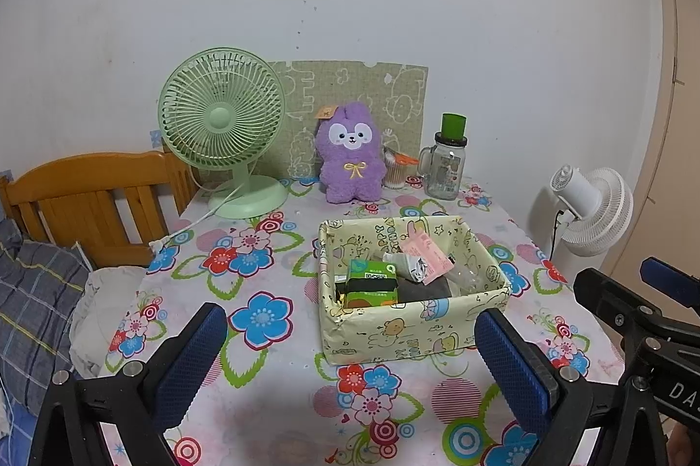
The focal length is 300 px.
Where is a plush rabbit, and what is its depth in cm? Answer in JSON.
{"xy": [349, 160], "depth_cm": 59.9}
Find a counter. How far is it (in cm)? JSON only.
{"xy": [273, 440], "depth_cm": 22.5}
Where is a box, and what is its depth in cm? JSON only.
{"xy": [409, 333], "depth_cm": 27.1}
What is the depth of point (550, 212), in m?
0.90
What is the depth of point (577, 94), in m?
0.68
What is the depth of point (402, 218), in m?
0.39
